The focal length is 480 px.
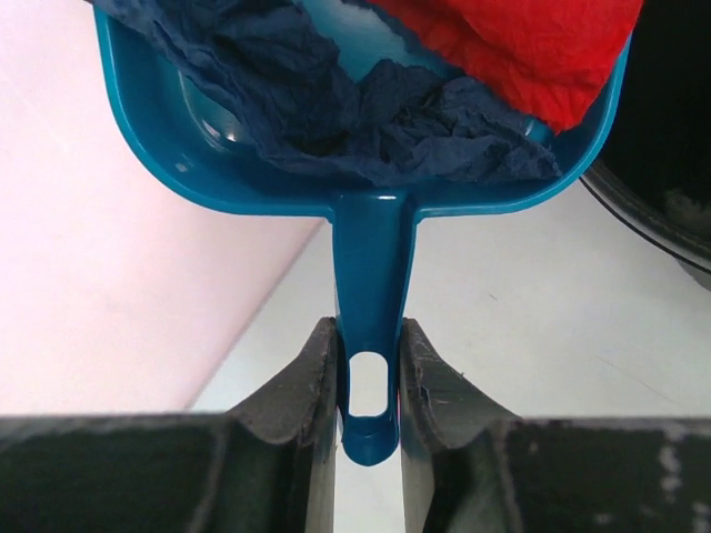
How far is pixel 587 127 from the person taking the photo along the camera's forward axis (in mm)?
112

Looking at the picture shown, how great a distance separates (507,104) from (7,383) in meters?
0.573

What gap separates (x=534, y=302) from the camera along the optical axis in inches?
16.69

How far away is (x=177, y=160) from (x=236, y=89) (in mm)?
22

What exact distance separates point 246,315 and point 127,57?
1.813ft

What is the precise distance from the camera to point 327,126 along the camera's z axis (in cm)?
11.6

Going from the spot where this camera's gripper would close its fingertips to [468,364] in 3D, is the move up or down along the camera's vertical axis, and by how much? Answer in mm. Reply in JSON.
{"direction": "down", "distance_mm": 76}

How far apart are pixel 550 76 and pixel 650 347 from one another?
334 millimetres

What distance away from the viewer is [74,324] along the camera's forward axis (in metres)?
0.501

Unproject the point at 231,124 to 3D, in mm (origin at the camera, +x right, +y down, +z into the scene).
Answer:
(-31, -36, 124)

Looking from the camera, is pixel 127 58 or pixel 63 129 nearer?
pixel 127 58

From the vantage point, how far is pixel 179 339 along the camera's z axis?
23.51 inches

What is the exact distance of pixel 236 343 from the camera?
2.175ft

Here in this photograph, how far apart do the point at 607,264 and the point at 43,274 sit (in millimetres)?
499

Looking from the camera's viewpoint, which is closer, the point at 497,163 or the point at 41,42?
the point at 497,163

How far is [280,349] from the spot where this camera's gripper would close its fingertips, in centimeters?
48.0

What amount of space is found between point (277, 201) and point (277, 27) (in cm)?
4.0

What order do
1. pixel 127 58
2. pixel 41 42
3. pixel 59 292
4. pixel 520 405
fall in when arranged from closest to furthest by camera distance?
pixel 127 58, pixel 41 42, pixel 520 405, pixel 59 292

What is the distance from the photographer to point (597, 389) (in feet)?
1.243

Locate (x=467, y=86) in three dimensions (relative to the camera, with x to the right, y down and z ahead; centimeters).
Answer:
(2.7, -4.3, 11.2)

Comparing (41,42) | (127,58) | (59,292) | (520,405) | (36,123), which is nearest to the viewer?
(127,58)

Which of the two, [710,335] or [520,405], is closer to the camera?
[710,335]

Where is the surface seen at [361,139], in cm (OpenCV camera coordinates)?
(0.2, -3.1, 11.5)

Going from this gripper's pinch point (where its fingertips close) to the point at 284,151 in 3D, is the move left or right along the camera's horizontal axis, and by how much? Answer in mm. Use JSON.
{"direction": "left", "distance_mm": 24}

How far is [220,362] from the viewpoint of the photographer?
0.672 m

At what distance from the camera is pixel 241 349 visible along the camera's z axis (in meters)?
0.656

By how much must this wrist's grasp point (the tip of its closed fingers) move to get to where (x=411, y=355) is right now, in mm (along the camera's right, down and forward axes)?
(6, 2, -43)
